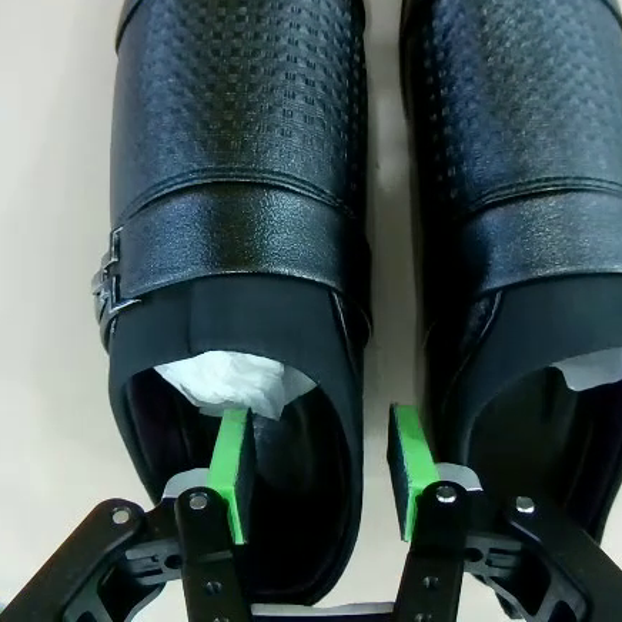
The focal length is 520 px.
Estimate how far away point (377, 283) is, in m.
0.205
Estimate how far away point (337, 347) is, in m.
0.120
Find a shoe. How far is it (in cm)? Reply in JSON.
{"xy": [234, 276], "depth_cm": 11.0}
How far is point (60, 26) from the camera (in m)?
0.174
